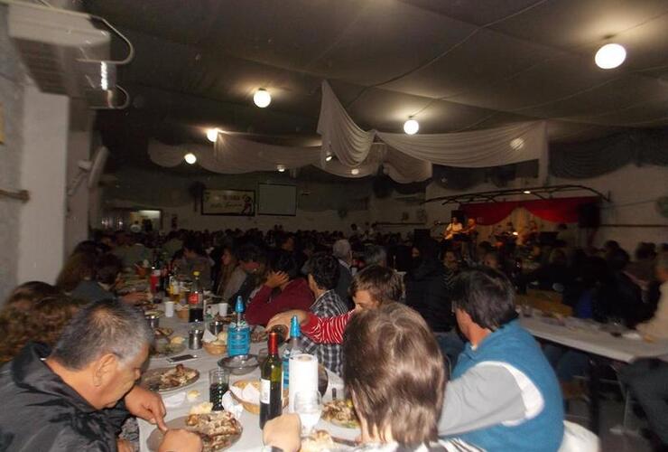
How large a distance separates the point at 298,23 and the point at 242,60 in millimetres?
1217

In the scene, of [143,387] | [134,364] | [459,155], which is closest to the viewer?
[134,364]

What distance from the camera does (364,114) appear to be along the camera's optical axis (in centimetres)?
622

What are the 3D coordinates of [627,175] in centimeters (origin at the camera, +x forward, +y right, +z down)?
(874, 657, -112)

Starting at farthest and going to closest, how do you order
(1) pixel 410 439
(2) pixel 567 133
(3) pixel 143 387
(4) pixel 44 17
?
(2) pixel 567 133 > (4) pixel 44 17 > (3) pixel 143 387 > (1) pixel 410 439

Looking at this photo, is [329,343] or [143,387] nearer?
[143,387]

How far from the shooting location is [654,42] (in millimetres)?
3871

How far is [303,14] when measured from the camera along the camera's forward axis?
353cm

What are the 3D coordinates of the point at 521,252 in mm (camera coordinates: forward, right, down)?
(9219, 4415, 628)

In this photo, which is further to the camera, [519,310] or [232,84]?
[232,84]

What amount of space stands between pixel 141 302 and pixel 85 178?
3.00 metres

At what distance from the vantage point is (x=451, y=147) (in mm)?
5832

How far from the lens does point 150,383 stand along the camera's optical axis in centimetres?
210

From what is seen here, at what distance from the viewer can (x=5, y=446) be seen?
3.57 feet

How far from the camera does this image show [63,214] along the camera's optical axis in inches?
155

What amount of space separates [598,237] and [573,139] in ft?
8.28

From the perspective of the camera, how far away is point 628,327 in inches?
159

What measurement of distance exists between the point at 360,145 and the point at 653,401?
3.99 metres

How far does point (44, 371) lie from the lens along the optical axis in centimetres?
122

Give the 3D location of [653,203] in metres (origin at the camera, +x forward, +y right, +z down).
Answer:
(8.20, 6.69, -0.46)

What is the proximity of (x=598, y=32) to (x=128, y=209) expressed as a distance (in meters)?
14.9

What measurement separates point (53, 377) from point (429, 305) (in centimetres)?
398

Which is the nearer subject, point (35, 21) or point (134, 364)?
point (134, 364)
